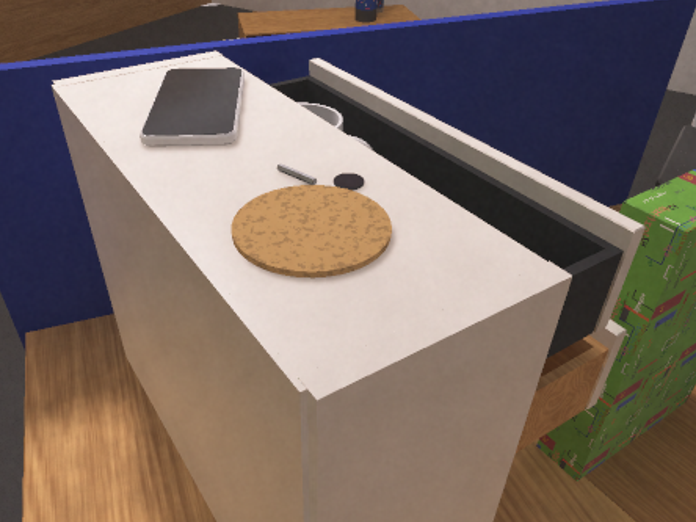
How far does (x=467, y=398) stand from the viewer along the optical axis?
330mm

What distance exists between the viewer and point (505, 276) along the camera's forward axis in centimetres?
32.4

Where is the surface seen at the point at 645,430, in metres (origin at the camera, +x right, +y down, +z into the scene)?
(0.317, 0.181, 0.660)

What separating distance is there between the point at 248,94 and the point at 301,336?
306 mm

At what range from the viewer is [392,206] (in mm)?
380

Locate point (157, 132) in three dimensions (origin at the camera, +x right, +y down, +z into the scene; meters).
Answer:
(-0.138, -0.093, 0.439)

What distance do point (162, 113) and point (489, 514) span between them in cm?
39.1

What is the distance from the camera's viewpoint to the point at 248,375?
1.018ft

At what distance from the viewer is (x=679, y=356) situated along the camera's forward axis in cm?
58.7

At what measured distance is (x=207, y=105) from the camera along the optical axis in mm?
481

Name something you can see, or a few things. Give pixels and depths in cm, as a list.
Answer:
- box (682, 292): 49.5 cm
- phone (195, 108): 47.5 cm
- coaster (311, 231): 34.7 cm

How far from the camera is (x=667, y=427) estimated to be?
0.671m

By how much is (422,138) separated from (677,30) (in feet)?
1.910

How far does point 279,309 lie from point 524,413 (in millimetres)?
184

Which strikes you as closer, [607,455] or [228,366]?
[228,366]

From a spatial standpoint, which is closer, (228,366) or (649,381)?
(228,366)

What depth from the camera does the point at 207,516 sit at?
0.563 metres

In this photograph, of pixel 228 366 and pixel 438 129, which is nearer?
pixel 228 366
